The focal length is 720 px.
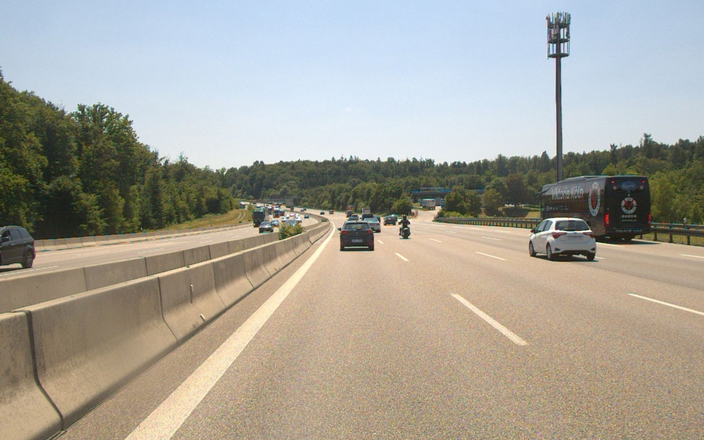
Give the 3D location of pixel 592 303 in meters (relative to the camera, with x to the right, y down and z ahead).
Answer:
(4.73, 1.56, 14.09)

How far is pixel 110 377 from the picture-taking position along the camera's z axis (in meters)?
6.35

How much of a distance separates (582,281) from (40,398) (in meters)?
16.3

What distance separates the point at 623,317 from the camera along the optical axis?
39.5 ft

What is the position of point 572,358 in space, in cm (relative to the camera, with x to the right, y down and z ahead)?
(257, 154, 836)

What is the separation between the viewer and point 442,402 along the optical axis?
641cm

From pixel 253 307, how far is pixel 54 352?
833cm

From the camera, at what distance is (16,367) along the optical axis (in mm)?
4886

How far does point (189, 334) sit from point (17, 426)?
4682 millimetres

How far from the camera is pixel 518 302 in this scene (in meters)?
14.3

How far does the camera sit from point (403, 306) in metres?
13.9

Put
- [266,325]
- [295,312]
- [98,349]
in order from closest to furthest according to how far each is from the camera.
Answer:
[98,349] < [266,325] < [295,312]

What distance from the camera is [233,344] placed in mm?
9574

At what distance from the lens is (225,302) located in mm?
12473

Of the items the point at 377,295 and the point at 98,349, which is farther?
the point at 377,295

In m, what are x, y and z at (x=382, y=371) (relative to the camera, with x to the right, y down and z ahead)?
(0.32, 1.56, 7.78)

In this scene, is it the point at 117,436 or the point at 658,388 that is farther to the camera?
the point at 658,388

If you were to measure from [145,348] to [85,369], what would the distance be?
5.46 ft

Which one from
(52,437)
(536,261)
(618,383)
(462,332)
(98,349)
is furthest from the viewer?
(536,261)

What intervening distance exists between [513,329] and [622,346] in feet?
6.14

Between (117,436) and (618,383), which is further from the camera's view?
(618,383)

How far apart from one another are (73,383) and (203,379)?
1.77m

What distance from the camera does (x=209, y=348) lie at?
919 centimetres
